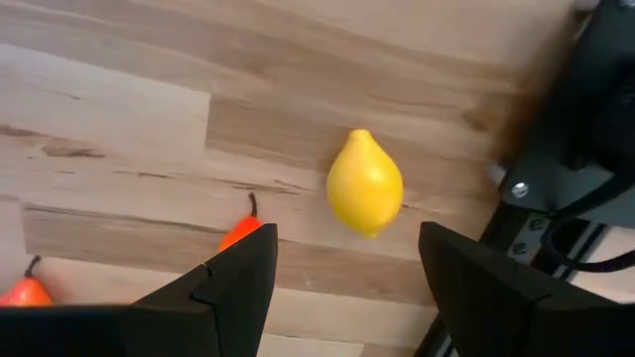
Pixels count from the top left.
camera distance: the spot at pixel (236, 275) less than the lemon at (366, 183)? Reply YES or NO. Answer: YES
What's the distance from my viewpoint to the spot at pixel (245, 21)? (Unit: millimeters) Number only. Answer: 163
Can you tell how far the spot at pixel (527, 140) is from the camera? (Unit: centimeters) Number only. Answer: 18.5
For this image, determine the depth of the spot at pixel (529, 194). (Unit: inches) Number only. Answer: 7.8
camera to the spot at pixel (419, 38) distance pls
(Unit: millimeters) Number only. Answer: 175
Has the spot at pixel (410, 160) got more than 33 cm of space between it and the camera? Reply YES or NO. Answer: NO
